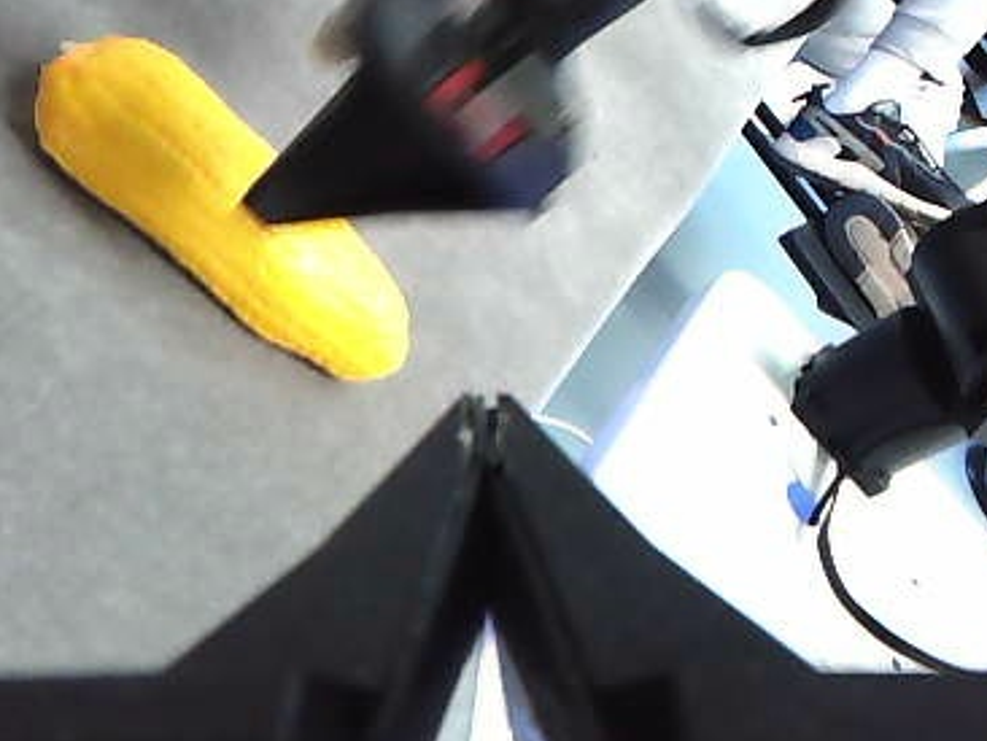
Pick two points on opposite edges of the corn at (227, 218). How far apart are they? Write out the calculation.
Actual size ≈ 13.5 cm
Opposite edges: (61, 54), (386, 374)
Apparent size = √((386 - 61)² + (374 - 54)²) = 456 px
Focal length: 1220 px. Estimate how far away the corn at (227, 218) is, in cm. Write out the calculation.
Distance = focal length · actual size / apparent size = 1220 · 13.5 / 456 = 36.1 cm
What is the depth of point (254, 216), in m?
0.32
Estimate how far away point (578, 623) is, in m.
0.08
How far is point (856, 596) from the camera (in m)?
0.50
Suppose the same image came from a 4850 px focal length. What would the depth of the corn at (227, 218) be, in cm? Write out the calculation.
Distance = focal length · actual size / apparent size = 4850 · 13.5 / 456 = 143.6 cm
